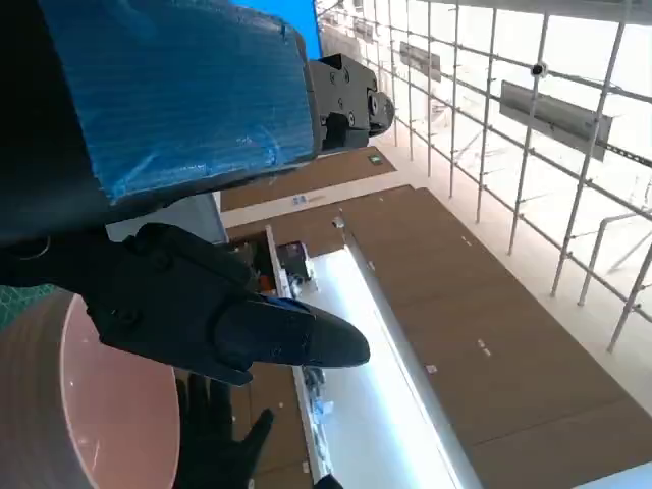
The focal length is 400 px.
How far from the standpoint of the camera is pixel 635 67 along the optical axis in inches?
106.04

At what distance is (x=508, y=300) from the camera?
10.004 ft

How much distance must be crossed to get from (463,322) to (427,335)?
29.5 cm

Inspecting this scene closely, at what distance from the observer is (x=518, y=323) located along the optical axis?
2.87 m

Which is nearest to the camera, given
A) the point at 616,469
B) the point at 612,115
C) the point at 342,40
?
the point at 616,469

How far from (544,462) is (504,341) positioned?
799 mm

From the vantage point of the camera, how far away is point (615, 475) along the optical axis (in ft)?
6.88

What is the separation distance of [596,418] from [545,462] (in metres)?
0.45

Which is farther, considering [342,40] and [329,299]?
[342,40]

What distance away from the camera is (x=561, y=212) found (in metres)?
3.44

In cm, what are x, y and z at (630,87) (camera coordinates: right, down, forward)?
(211.6, -110.9, 274.2)

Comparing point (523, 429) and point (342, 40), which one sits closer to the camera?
point (523, 429)

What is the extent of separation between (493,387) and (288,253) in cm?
193.4

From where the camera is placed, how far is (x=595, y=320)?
2925 mm

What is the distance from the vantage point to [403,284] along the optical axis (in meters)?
3.27

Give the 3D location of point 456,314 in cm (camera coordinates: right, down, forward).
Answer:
(98.8, 50.2, 298.2)

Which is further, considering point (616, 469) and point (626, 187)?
point (626, 187)

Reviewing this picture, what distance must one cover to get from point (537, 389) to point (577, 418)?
24.5 centimetres

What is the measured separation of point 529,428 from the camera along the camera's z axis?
230.1 cm

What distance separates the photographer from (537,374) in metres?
2.56

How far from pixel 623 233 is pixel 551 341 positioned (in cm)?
104.3

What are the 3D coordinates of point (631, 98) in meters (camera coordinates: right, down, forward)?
(2.136, -1.037, 2.758)

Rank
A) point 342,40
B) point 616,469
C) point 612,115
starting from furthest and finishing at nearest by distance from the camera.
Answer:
point 342,40 > point 612,115 > point 616,469
